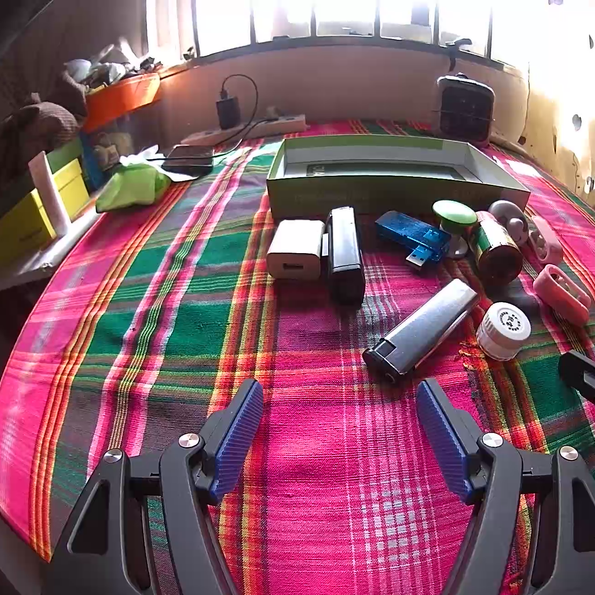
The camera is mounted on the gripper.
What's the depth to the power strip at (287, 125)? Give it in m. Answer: 0.447 m
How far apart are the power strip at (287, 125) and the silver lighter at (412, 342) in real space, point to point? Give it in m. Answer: 0.504 m
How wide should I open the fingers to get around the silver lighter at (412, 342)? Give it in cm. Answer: 2.1 cm
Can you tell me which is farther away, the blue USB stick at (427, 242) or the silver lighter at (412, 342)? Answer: The blue USB stick
